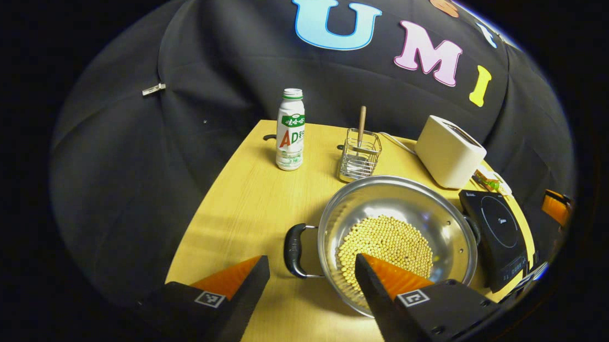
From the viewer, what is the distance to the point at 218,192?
12.80 inches

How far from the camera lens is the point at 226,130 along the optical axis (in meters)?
0.679

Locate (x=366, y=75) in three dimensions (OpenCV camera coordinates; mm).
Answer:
(237, -427, 560)

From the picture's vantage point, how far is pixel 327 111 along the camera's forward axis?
66.5 centimetres

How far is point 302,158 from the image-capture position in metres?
0.421

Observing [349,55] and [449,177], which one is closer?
[449,177]

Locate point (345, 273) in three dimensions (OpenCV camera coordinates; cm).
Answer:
(5.6, 16.1, 20.1)

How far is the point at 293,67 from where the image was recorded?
0.538m

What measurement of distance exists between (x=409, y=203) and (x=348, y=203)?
0.136 meters

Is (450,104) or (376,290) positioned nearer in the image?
(376,290)

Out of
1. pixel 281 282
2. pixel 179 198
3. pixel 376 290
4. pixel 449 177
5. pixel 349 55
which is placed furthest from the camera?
pixel 179 198

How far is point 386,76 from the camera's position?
553 mm

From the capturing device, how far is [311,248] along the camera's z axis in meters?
0.248

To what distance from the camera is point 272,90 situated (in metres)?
0.593

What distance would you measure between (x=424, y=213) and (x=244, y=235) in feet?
1.098

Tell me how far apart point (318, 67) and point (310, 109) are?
19.3cm

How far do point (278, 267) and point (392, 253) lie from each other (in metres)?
0.186

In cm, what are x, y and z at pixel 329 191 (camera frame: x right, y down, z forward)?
(5.1, 4.8, 36.0)

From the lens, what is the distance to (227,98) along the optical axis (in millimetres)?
589

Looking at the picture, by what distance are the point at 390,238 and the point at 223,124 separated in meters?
0.723

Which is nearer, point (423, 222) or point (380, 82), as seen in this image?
point (423, 222)

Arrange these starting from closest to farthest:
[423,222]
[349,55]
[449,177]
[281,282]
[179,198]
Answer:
[281,282]
[423,222]
[449,177]
[349,55]
[179,198]

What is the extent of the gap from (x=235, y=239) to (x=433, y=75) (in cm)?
94.5
